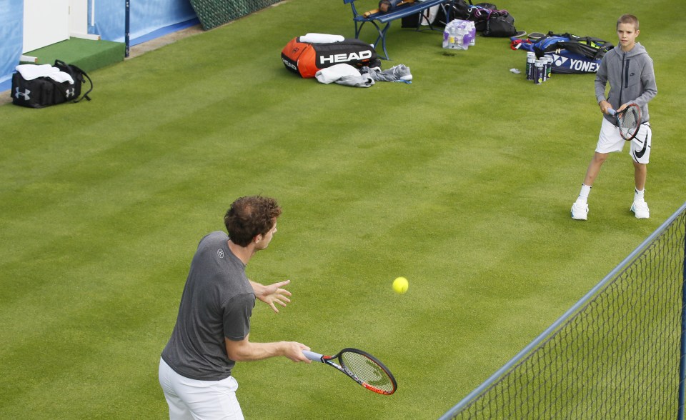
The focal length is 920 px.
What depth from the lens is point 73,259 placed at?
9656 millimetres

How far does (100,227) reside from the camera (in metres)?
10.4

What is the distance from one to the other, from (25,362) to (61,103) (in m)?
7.25

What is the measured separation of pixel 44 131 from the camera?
13.2 m

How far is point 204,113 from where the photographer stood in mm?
13977

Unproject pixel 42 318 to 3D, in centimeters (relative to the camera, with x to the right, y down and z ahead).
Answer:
(-278, 100, 853)

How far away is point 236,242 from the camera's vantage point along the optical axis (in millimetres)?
5449

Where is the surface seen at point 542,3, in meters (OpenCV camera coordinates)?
(4.37, -4.51, 20.16)

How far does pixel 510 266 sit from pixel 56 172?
5.96m

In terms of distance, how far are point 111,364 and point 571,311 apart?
4.14 metres

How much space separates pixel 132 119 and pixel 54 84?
1433 millimetres

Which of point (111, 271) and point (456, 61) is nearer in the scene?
point (111, 271)

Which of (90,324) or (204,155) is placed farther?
(204,155)

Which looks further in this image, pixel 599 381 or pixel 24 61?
pixel 24 61

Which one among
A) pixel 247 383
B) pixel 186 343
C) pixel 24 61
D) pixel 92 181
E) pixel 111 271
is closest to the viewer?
pixel 186 343

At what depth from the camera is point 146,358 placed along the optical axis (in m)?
7.95

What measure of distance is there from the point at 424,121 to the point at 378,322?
578 centimetres

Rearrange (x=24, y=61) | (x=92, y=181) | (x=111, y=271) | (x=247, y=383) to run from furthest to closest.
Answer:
(x=24, y=61)
(x=92, y=181)
(x=111, y=271)
(x=247, y=383)

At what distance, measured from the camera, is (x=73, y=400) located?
738 cm

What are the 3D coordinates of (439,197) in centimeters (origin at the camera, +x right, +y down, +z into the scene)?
(117, -15, 1125)

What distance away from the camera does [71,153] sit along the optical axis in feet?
40.8

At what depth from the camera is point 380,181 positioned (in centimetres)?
1167

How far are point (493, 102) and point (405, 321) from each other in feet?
22.6
